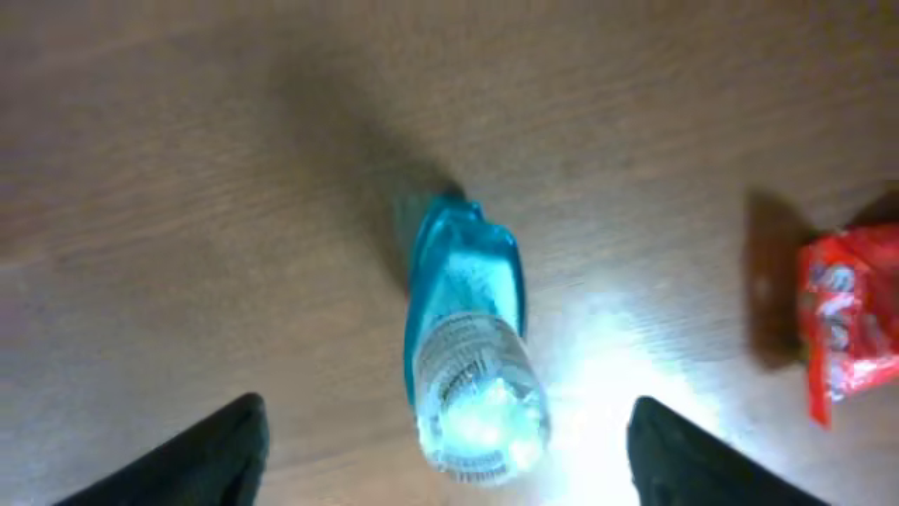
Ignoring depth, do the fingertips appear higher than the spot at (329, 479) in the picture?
Yes.
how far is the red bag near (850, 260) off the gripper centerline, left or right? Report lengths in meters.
Right: 0.237 m.
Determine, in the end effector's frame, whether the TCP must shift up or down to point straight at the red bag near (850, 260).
Down.
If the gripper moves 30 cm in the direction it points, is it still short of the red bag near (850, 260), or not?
No.
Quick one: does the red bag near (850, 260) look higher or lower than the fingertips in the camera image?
Higher.
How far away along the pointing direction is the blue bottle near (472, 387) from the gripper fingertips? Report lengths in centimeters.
About 0.9 cm.
